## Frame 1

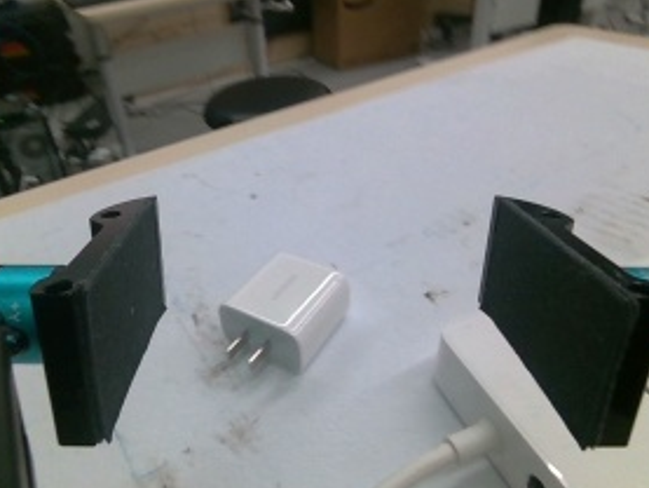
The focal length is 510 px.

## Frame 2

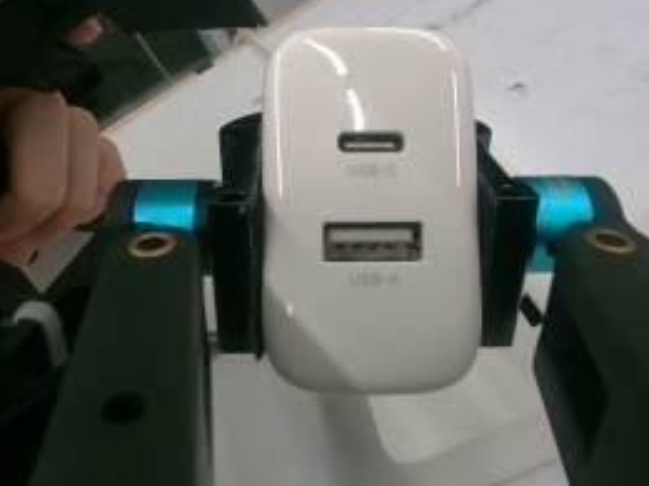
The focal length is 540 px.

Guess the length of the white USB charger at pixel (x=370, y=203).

6.0 cm

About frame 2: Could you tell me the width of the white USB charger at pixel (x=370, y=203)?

3.5 cm

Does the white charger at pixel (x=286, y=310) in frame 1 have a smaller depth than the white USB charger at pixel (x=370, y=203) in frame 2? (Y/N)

N

